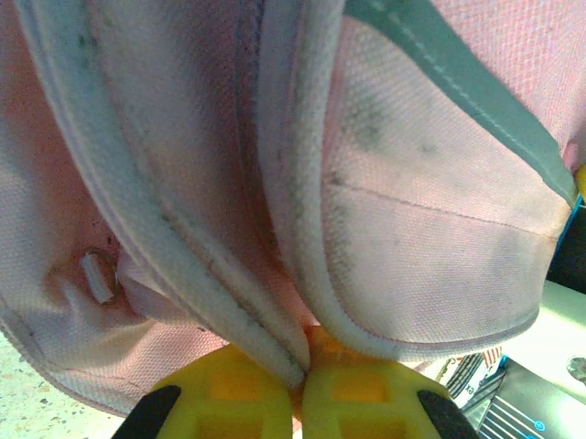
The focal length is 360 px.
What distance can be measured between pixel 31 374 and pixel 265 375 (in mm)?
138

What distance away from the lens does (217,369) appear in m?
0.070

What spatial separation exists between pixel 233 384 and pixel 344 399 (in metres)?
0.020

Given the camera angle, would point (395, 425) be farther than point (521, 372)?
No

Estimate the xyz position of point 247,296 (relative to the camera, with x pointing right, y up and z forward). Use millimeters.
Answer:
(-9, -15, 68)

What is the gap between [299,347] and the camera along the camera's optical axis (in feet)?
0.238

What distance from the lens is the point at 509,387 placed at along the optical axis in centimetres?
73.9

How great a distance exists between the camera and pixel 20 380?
0.148m

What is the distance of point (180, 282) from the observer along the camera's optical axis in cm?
6.2

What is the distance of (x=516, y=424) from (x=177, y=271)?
918 millimetres

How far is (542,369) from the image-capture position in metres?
0.536

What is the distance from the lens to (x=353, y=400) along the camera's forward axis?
0.198 feet

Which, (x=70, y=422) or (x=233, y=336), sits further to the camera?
(x=70, y=422)

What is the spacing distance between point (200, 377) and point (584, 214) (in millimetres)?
821

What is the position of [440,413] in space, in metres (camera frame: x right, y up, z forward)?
(0.023, -0.031, 0.056)

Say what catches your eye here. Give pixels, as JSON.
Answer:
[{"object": "bag", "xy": [421, 230]}]

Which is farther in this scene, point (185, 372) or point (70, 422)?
point (70, 422)

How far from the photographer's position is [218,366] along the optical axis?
71mm
